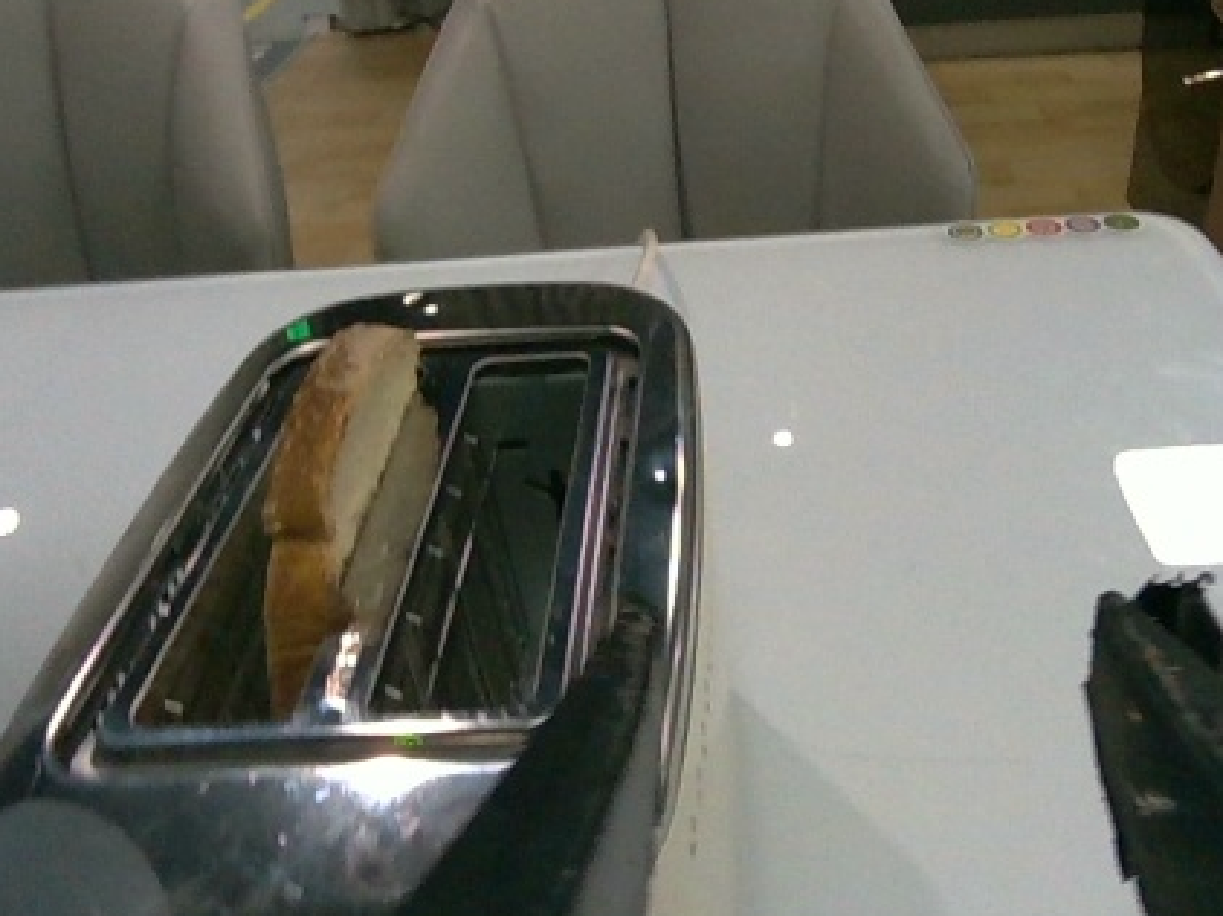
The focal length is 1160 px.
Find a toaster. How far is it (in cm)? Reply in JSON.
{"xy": [172, 842], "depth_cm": 22.4}
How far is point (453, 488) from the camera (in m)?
0.34
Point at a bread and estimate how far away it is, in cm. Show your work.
Pixel: (360, 386)
Opposite edges: (267, 671), (385, 325)
Span in pixels = √((385 - 267)² + (671 - 325)²) = 366 px
Physical span ≈ 9.6 cm
Depth = focal length × physical span / span in pixels = 1160 × 9.6 / 366 = 30.4 cm
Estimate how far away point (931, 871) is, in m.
0.42
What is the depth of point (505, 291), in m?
0.40
